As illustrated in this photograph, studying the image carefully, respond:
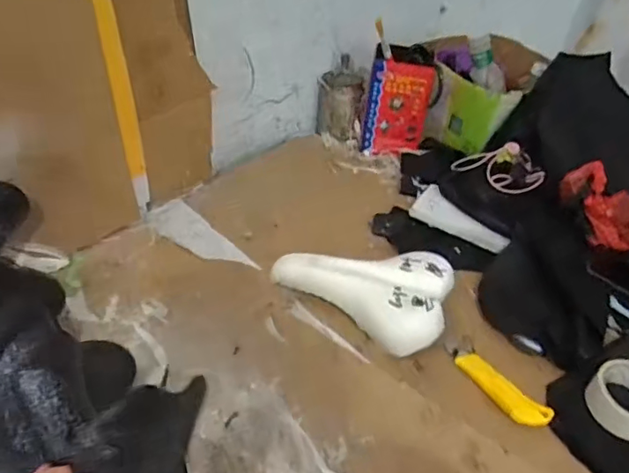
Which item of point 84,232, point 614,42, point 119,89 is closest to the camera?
point 119,89

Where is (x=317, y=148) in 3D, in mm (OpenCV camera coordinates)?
(6, -168, 1057)

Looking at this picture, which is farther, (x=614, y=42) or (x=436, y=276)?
(x=614, y=42)

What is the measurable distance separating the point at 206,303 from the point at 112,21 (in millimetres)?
385

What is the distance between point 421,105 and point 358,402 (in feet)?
1.938

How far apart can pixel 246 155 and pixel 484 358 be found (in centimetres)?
57.8

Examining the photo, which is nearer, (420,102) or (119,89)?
(119,89)

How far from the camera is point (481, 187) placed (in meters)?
0.977

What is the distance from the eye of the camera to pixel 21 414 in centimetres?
49.7

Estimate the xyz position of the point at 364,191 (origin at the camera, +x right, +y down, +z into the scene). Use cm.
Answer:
(8.9, -8.0, 98.0)

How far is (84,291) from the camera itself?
2.593 ft

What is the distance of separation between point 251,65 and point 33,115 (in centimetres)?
37.9

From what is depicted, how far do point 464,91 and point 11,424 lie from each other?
0.872 metres

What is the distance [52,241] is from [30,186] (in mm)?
99

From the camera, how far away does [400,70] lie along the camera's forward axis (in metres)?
0.996

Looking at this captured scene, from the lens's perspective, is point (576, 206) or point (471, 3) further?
point (471, 3)

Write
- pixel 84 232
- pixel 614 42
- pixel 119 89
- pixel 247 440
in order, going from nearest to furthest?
pixel 247 440 < pixel 119 89 < pixel 84 232 < pixel 614 42

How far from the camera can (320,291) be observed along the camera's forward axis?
0.775 m

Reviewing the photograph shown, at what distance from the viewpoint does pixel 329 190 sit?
962 mm

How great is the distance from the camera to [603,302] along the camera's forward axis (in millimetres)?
801

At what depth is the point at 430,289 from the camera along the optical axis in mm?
740

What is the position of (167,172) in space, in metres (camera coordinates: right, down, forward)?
(-0.234, -0.103, 0.891)

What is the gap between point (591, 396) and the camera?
70.0 centimetres
